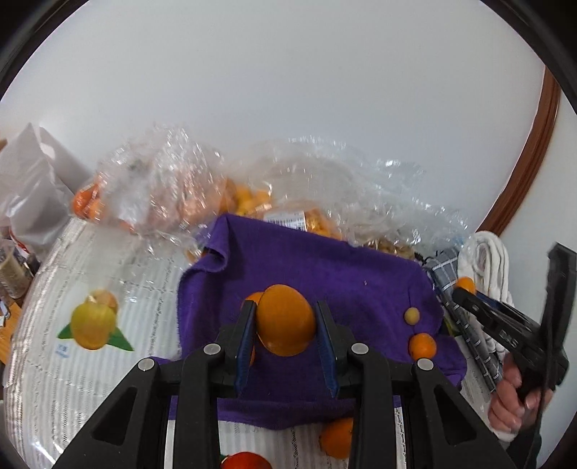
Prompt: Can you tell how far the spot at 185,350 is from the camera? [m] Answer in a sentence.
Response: By my estimate, the spot at 185,350 is 0.137 m from the camera.

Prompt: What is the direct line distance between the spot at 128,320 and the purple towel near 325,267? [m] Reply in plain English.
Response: Straight-line distance, the spot at 128,320 to the purple towel near 325,267: 0.246 m.

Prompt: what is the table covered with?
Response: it's covered with a light tablecloth that has fruit printed on it.

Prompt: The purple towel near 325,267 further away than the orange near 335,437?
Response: yes

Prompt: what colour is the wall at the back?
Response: the wall is a plain white or light grey.

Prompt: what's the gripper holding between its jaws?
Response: an orange

